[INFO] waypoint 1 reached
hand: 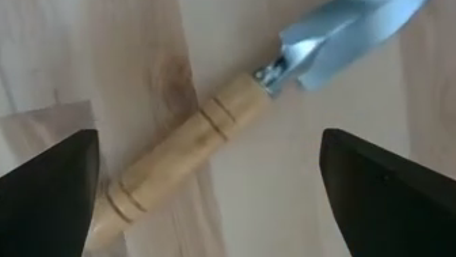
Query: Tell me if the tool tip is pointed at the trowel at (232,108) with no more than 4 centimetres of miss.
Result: Yep.
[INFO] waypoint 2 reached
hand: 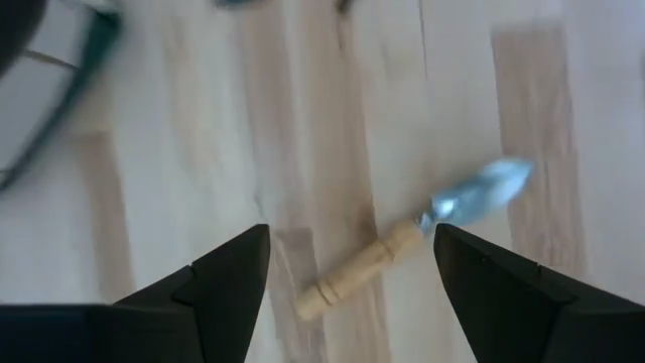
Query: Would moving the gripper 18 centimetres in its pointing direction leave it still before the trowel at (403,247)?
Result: Nope.
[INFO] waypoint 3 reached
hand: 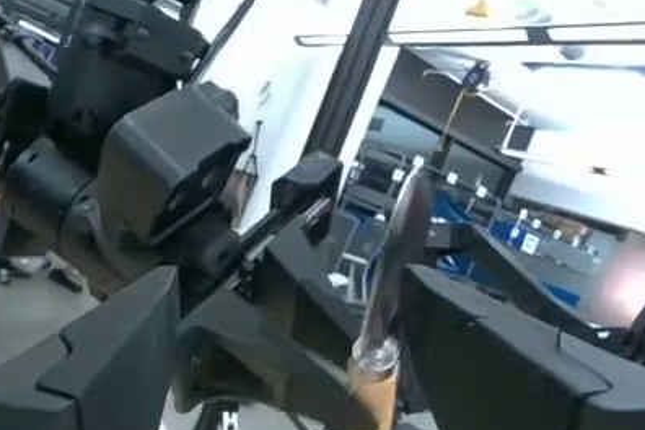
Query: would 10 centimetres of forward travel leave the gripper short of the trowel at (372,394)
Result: Nope.
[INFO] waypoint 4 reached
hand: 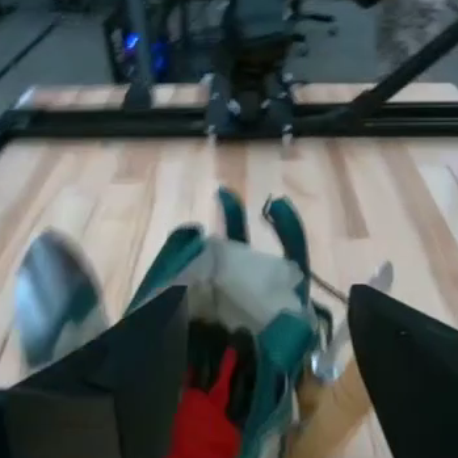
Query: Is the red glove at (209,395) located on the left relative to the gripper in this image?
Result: Yep.
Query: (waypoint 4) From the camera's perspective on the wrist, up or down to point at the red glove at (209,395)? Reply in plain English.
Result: Move the hand down.
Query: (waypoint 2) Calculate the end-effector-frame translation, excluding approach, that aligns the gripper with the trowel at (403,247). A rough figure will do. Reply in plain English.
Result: 5 centimetres right and 7 centimetres down in the end effector's frame.
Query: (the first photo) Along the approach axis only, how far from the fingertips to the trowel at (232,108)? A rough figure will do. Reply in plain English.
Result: Something like 8 centimetres.
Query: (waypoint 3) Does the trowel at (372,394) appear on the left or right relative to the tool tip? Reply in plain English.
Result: That's right.
